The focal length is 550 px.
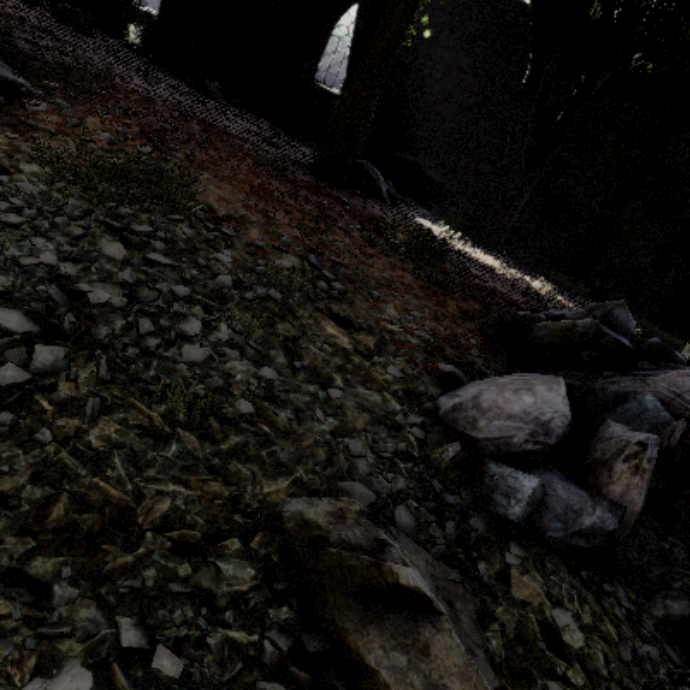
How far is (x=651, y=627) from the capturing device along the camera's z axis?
342cm

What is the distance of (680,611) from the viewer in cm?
357

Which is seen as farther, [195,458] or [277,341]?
[277,341]

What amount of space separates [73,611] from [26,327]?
1790 millimetres

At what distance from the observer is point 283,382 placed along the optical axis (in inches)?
147

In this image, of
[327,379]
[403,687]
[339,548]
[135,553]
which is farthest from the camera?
[327,379]

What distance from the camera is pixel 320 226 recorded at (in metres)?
6.12

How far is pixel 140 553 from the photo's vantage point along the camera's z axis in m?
2.29

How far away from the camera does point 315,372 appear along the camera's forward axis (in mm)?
4012

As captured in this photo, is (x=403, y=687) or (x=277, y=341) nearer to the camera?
(x=403, y=687)

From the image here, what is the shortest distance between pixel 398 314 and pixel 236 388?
2233mm

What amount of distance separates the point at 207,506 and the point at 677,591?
306 centimetres

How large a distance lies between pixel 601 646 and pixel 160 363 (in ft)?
9.90

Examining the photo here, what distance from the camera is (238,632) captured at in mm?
2220

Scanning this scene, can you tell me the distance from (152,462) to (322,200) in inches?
183

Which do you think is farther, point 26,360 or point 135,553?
point 26,360

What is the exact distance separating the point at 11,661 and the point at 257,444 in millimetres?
1666

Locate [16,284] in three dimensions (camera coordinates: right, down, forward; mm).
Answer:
(-2092, -385, 3298)

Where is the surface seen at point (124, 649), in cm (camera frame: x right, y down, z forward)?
(-86, 119, 195)

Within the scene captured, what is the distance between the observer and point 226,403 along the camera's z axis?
10.9ft

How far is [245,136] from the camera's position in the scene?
820 centimetres

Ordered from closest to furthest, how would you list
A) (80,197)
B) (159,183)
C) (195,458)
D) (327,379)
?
(195,458) → (327,379) → (80,197) → (159,183)

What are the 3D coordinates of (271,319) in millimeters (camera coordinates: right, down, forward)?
(-599, -193, 4310)
